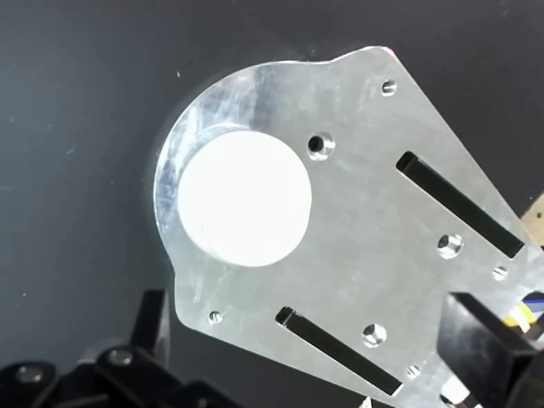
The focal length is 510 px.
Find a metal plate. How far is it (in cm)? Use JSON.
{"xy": [364, 275], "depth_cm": 30.3}
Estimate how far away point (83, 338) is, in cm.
32.3
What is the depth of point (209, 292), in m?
0.298
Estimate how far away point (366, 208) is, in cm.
29.1
